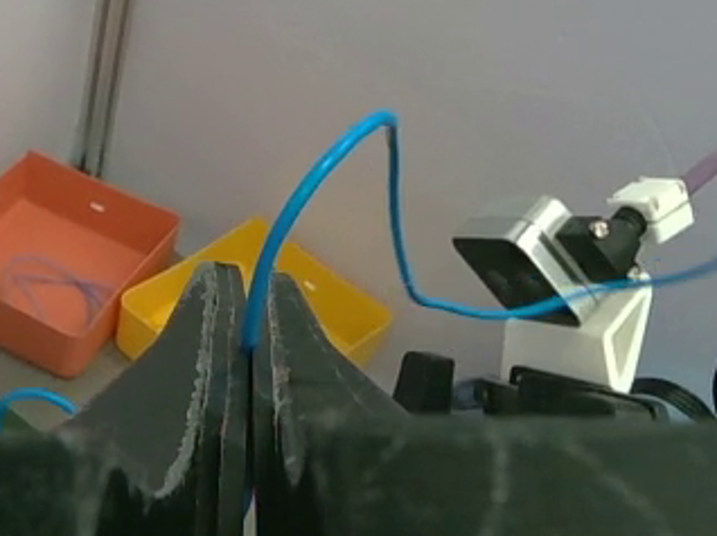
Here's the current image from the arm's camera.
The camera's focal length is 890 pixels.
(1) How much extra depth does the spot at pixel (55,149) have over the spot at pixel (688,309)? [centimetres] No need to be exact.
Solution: 25 cm.
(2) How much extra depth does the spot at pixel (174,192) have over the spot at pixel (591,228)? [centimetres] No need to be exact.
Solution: 71 cm.
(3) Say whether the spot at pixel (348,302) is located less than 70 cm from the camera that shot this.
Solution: No.
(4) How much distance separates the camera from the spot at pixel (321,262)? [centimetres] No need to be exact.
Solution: 92 cm.
